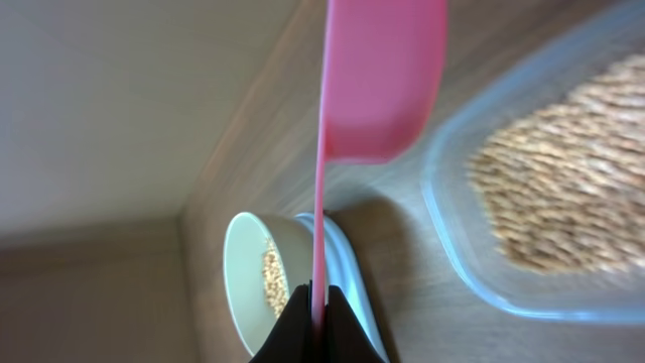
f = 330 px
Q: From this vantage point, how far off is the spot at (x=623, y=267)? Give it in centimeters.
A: 16.0 centimeters.
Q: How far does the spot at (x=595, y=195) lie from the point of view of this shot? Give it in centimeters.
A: 16.9 centimeters.
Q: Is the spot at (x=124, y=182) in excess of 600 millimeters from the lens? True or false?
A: True.
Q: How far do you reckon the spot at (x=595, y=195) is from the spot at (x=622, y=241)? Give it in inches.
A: 1.0 inches.
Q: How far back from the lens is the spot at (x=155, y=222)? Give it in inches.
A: 42.3 inches.
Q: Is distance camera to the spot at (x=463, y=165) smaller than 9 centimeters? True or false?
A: False.
